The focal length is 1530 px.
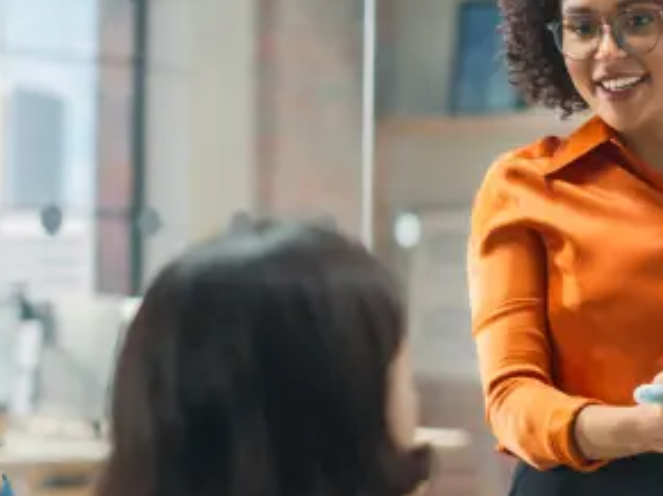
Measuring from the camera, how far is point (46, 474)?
4.78ft

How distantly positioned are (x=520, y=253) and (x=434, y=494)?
510 mm

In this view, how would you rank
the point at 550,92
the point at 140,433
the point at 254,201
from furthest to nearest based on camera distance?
the point at 550,92
the point at 254,201
the point at 140,433

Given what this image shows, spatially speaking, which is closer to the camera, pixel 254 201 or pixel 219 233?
pixel 219 233

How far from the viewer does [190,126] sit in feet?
5.44

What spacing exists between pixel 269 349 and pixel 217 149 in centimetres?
89

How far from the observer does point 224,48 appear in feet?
5.30

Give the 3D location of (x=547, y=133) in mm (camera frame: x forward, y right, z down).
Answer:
(1572, 222, -118)

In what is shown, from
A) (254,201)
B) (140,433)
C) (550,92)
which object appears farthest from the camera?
(550,92)

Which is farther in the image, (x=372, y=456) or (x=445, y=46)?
(x=445, y=46)

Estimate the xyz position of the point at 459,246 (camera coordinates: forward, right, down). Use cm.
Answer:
(161, 13, 0)

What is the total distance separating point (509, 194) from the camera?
148 centimetres

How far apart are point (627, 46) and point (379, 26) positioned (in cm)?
35

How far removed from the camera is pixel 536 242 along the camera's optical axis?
1.47 metres

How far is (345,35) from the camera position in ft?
5.44

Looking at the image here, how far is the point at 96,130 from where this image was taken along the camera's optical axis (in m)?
1.83

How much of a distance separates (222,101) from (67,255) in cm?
25

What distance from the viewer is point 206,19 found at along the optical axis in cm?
160

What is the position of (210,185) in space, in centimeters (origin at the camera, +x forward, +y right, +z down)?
(146, -11, -6)

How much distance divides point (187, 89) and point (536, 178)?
0.42 meters

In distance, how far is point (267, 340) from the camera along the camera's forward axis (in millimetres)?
757

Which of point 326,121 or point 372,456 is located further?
point 326,121

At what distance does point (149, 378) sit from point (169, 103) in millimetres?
979
